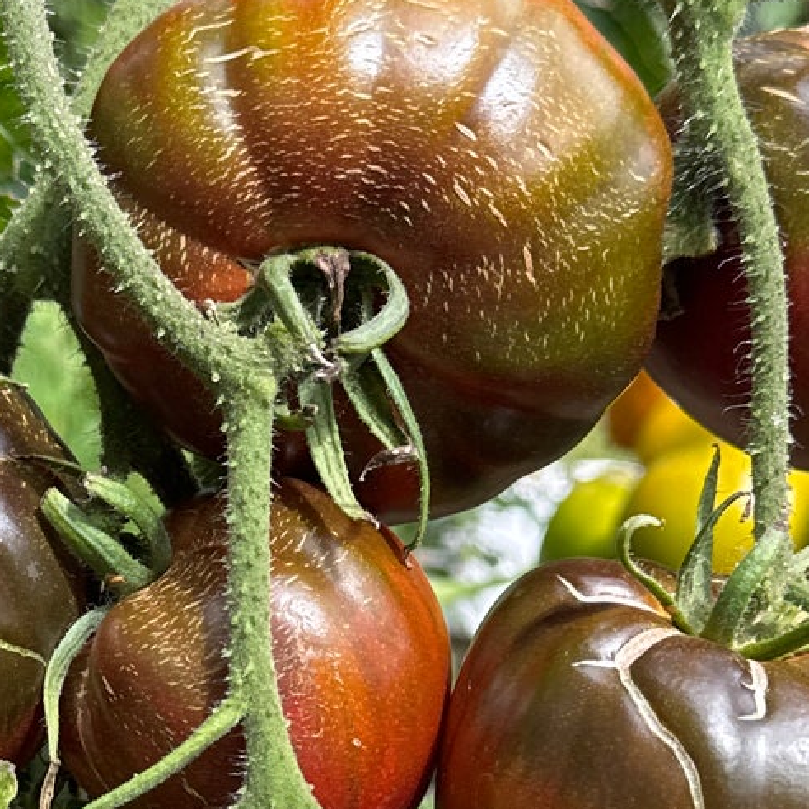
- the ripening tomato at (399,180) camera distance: 35.9 centimetres
